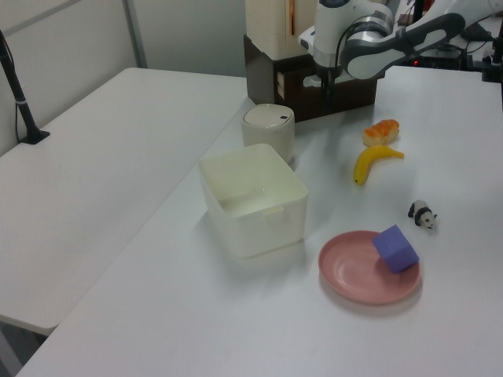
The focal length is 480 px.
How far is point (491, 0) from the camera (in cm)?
88.7
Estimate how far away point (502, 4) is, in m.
0.889
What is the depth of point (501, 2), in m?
0.886
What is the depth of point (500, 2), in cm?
88.6
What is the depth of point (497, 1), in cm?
88.6
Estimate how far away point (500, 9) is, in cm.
90.3
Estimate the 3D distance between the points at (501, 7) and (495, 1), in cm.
2.3
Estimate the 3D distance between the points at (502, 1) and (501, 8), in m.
0.019
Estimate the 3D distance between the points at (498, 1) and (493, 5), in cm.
1.0
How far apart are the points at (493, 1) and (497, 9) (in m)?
0.022
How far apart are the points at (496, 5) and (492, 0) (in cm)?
1.4
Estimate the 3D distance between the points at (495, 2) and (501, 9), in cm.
2.4
